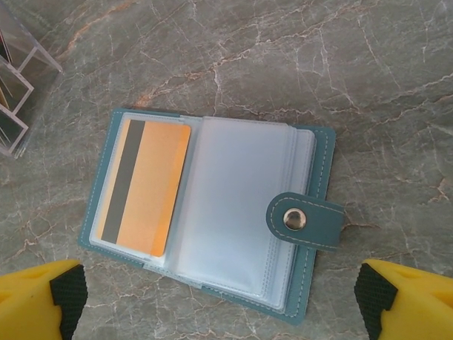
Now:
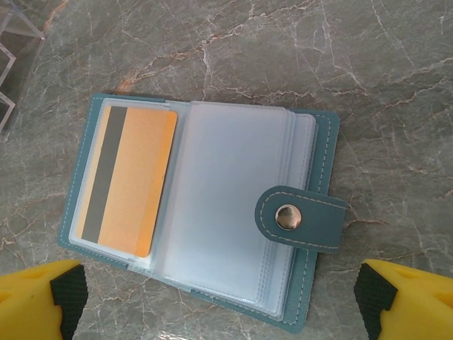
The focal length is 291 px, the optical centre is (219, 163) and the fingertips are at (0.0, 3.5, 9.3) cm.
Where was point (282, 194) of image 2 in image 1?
[290, 200]
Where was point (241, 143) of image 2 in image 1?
[248, 155]
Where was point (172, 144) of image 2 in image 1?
[186, 154]
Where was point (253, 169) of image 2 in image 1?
[259, 178]
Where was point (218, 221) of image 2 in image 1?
[228, 223]
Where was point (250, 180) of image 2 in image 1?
[257, 187]
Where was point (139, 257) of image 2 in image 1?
[154, 257]
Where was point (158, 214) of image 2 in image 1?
[172, 218]
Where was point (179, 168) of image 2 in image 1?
[193, 175]
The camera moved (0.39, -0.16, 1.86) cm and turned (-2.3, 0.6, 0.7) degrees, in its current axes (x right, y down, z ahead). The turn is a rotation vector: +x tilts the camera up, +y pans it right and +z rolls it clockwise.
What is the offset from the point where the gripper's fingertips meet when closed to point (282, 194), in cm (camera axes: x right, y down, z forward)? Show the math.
Same point in image 1: (290, 200)
Lens distortion: small
Without the rotation = (290, 200) rotated by (2.3, -0.6, -0.7) degrees = (287, 187)
Shift in y = 187 − 194 = -7 px, too small to triangulate
Depth ≈ 12.4 cm
Right of the camera = (x − centre x) × depth ÷ focal length = (282 − 219) × 12.4 ÷ 291 = 2.7 cm
Down from the camera = (y − centre y) × depth ÷ focal length = (194 − 163) × 12.4 ÷ 291 = 1.3 cm
From the fingertips = (right, down, depth) − fingertips = (2.7, 1.3, 12.4) − (0.0, 3.5, 9.3) = (2.7, -2.2, 3.1) cm
Would closing now pinch that exact spot? no
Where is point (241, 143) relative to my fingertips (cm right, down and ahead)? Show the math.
Same point in image 1: (248, 155)
Lens distortion: small
Without the rotation = (248, 155) rotated by (2.3, -0.6, -0.7) degrees = (245, 143)
Shift in x = 245 − 241 = 4 px, too small to triangulate
Depth ≈ 14.8 cm
Right of the camera = (x − centre x) × depth ÷ focal length = (241 − 219) × 14.8 ÷ 291 = 1.1 cm
Down from the camera = (y − centre y) × depth ÷ focal length = (143 − 163) × 14.8 ÷ 291 = -1.0 cm
From the fingertips = (right, down, depth) − fingertips = (1.1, -1.0, 14.8) − (0.0, 3.5, 9.3) = (1.1, -4.5, 5.5) cm
Would closing now pinch that exact spot? no
